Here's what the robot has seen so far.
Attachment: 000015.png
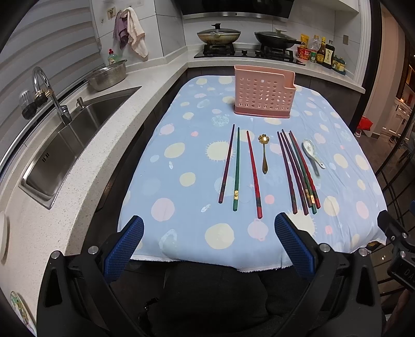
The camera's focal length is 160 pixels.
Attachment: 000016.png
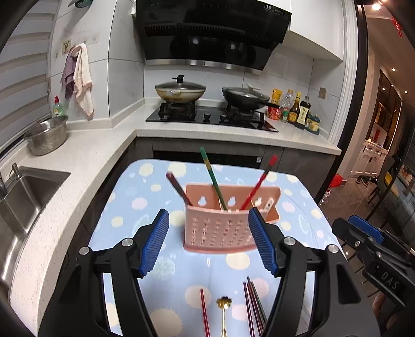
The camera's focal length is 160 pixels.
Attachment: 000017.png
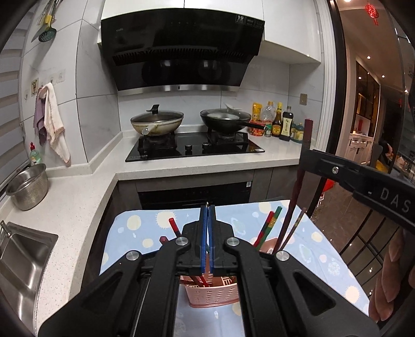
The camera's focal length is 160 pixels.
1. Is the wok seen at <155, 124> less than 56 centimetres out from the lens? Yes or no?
No
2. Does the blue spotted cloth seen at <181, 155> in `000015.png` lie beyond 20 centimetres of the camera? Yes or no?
Yes
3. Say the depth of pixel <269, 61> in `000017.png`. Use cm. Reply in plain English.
107.8 centimetres from the camera.
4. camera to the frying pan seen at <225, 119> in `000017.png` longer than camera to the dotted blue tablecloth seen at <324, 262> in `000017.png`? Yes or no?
Yes
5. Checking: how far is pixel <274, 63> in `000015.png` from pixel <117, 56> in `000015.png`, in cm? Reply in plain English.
101.0 centimetres or so.
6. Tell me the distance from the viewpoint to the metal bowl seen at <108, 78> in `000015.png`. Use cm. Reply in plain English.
I'd say 63.9 centimetres.
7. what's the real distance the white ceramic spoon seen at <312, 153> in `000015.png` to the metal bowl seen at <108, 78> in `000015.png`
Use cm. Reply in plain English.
I'd say 97.1 centimetres.
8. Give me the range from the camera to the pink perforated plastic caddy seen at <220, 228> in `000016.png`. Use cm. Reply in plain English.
Approximately 26.4 centimetres.
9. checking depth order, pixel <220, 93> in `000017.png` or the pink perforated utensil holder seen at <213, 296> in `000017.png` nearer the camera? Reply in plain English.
Looks like the pink perforated utensil holder seen at <213, 296> in `000017.png`.
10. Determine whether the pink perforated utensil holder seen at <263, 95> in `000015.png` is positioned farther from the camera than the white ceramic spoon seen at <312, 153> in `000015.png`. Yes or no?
Yes
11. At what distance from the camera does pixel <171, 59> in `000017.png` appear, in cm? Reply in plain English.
I'd estimate 80.8 centimetres.
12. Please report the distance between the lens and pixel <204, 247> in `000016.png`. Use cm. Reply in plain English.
30.5 centimetres.
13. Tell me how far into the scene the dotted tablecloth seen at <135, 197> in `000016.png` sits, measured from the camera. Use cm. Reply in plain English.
I'd say 41.9 centimetres.
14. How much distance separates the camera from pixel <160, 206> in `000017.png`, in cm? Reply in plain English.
Looks like 78.0 centimetres.
